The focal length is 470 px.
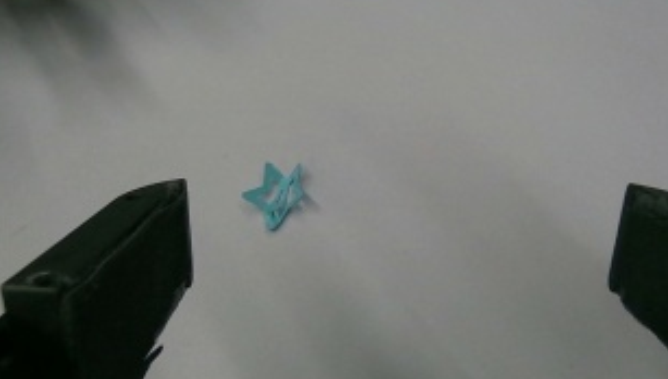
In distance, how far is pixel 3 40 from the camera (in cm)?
30.1

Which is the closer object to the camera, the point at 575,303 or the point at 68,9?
the point at 575,303

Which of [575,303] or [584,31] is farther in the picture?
[584,31]

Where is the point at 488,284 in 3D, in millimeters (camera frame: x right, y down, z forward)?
(52, 32, 160)

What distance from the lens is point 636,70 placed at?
206 millimetres

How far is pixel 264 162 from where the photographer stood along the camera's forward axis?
0.21m

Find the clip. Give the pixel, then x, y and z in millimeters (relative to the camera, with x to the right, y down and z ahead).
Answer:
(277, 192), at (-23, 1, 196)

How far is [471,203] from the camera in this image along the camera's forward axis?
18.0 centimetres

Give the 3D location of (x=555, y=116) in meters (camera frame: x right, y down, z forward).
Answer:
(0.096, -0.031, 0.198)

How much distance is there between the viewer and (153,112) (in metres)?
0.24

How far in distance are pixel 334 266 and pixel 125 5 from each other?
0.24 meters

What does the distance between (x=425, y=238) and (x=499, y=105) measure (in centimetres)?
7.6

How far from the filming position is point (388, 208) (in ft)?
0.60

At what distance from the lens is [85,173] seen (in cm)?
22.0

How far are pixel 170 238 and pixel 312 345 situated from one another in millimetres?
90

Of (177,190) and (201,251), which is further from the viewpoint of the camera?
(201,251)

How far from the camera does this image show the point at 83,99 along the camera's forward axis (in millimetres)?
253

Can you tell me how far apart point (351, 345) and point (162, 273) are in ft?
0.30
